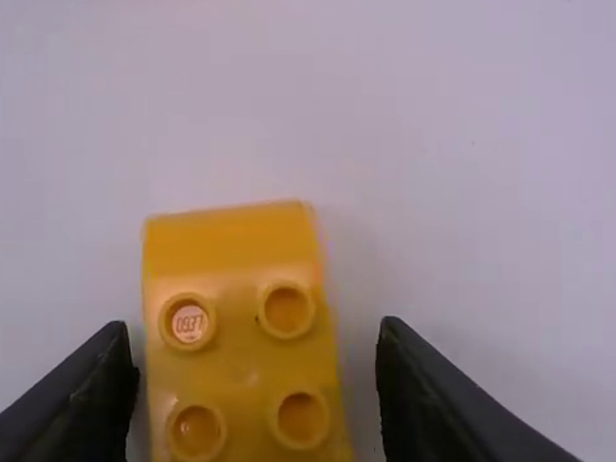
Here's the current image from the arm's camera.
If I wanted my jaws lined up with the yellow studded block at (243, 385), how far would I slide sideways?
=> Left: 2mm
